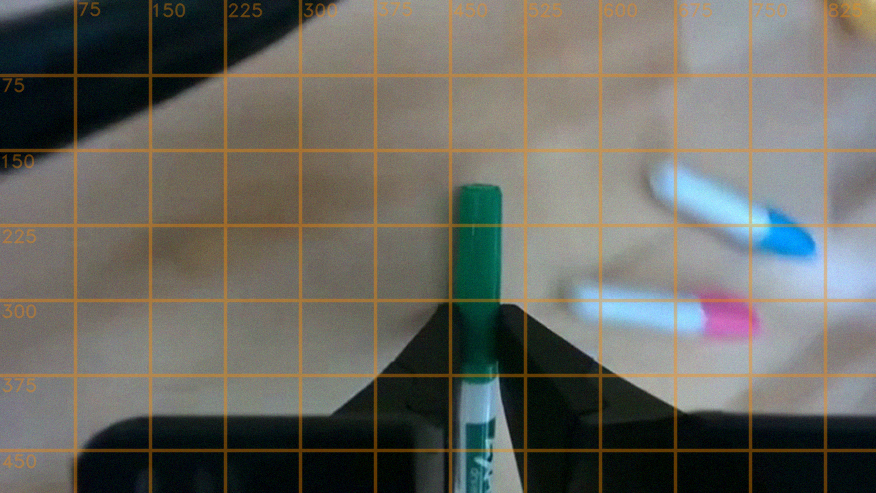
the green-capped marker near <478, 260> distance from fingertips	1.9 cm
